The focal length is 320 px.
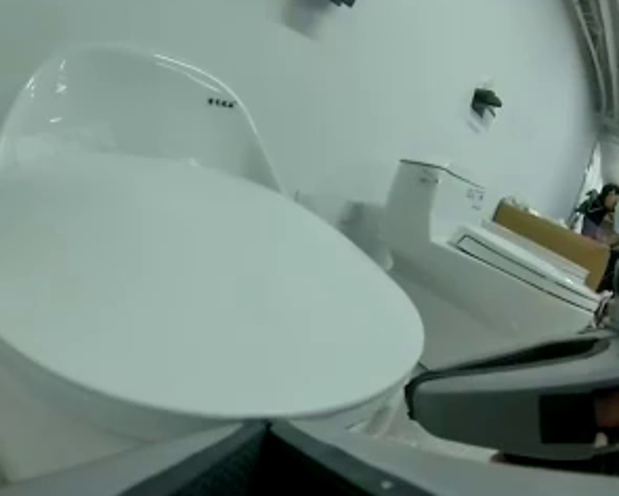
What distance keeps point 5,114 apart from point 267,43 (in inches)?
26.62

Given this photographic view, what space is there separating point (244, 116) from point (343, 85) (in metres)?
0.604

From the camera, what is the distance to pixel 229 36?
72.7cm

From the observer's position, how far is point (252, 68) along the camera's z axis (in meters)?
0.798

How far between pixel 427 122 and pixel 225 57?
3.077 ft

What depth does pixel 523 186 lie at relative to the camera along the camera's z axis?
7.902ft

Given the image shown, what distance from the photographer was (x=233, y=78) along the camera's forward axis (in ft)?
2.555

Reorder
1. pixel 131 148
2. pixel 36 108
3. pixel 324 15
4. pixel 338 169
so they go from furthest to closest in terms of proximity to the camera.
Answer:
pixel 338 169
pixel 324 15
pixel 131 148
pixel 36 108

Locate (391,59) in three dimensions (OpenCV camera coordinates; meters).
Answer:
(0.311, -0.691, 1.084)

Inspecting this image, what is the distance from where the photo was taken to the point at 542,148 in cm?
244.1

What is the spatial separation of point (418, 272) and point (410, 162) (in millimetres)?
364

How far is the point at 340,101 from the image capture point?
1.020 m

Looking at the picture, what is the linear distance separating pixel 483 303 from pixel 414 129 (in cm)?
78.6

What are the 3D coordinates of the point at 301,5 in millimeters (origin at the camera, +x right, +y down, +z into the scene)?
(-7, -704, 805)

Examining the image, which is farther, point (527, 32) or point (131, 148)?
point (527, 32)

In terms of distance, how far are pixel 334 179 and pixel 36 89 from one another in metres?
0.932

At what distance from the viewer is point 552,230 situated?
191.9cm

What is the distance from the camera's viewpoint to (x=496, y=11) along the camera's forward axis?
138.7 cm

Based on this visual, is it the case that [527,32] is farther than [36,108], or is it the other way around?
[527,32]

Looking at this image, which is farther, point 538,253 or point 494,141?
point 494,141

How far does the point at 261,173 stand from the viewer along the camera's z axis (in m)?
0.524

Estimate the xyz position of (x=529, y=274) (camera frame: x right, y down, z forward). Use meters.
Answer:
(0.578, 0.061, 0.757)

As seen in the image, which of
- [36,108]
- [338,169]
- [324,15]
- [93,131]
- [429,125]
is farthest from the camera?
[429,125]
